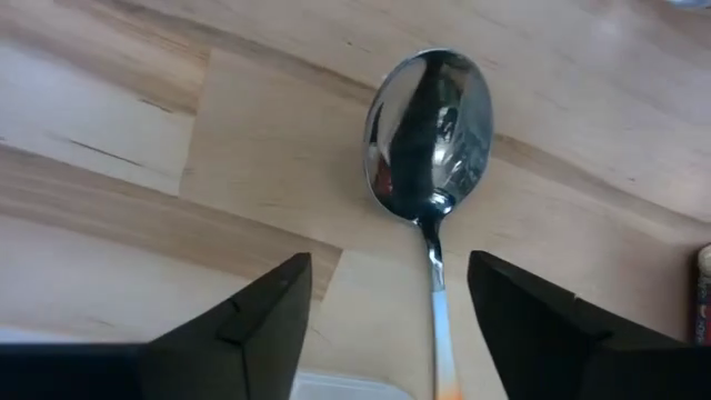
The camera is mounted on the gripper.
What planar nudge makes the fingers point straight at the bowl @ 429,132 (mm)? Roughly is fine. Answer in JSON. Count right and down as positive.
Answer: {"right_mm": 7, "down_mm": -41}
